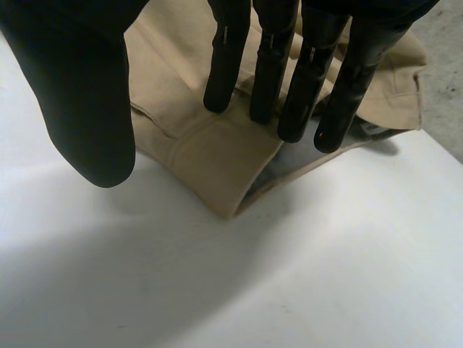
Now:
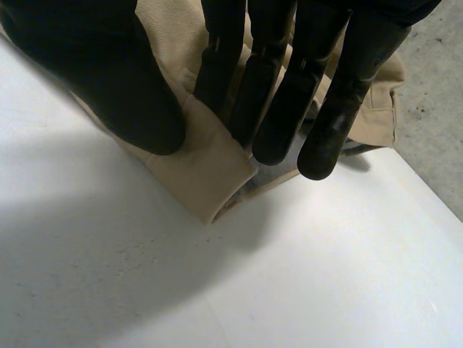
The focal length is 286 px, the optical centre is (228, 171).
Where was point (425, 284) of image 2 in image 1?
[457, 255]
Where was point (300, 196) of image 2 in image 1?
[332, 181]
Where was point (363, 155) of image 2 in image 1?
[391, 139]
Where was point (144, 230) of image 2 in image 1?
[210, 211]
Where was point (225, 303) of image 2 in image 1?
[277, 265]
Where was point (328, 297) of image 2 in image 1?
[362, 263]
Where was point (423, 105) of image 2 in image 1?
[453, 84]
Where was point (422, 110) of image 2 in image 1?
[453, 89]
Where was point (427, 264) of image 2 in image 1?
[461, 239]
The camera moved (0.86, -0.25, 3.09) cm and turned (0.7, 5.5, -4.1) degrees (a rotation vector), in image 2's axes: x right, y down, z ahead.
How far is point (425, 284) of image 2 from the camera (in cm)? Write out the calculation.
Same point in image 1: (457, 255)
Lens distortion: small
With the camera's turn undone = (457, 255) rotated by (-0.7, -5.5, 4.1) degrees = (410, 267)
Shift in y = 267 − 284 = -17 px
Pixels from centre = 267 − 171 = 96 px
Depth = (focal length × move down − pixels from centre × move ahead) ÷ shift = (286 × (-0.25) − 96 × 3.09) ÷ (-17) = (-71.5 − 296.64) ÷ (-17) = -368.14 ÷ (-17) = 21.7 cm
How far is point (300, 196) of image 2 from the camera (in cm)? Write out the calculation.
Same point in image 1: (332, 181)
Lens distortion: small
With the camera's turn undone = (332, 181) rotated by (-0.7, -5.5, 4.1) degrees = (301, 190)
Shift in y = 190 − 196 = -6 px, too small to triangulate
Depth by eye ≈ 19.7 cm
